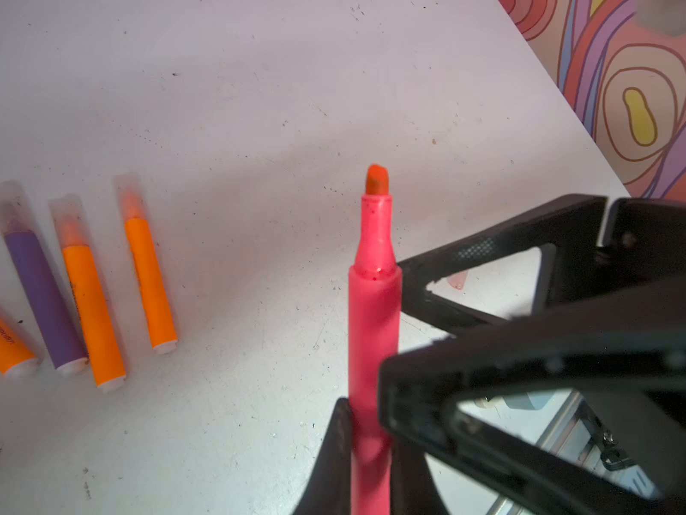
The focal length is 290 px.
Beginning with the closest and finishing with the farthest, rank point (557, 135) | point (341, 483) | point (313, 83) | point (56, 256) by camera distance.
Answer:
point (341, 483), point (56, 256), point (313, 83), point (557, 135)

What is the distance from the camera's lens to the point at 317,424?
9.47 inches

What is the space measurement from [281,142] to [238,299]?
0.505 ft

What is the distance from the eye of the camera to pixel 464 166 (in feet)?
1.18

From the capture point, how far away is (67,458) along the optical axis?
202 mm

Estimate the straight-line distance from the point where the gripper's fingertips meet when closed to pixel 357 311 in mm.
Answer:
39

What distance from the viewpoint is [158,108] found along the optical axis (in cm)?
27.7

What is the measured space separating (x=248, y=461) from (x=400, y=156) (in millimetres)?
310

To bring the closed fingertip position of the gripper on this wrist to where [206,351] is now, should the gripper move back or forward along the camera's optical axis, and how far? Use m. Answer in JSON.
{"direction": "forward", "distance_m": 0.141}

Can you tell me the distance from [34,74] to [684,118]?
31.20 inches

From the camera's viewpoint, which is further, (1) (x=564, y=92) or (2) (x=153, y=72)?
(1) (x=564, y=92)

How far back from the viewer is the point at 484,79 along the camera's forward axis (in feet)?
1.37

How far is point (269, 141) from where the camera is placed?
0.973 feet

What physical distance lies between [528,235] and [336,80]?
31.8cm

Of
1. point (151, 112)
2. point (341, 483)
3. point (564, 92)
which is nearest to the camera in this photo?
point (341, 483)

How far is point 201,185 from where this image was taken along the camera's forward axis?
0.27 meters

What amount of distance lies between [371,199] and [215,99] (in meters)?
0.29

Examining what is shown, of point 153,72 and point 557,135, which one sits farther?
point 557,135

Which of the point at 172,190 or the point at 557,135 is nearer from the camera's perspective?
the point at 172,190

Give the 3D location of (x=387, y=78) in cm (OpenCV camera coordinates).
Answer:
(5.9, -21.6, 36.4)

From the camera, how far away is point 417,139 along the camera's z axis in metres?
0.35

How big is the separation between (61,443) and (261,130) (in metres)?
0.27

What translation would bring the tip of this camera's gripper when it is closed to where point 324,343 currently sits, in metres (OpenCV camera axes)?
(-0.022, 0.021, 0.165)

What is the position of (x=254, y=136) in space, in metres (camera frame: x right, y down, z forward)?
(-0.087, -0.113, 0.294)

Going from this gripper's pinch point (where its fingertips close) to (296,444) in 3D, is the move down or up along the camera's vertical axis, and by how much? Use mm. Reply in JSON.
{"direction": "down", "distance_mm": 88}

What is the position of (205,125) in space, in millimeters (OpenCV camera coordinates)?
(-129, -118, 284)

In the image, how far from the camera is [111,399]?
214mm
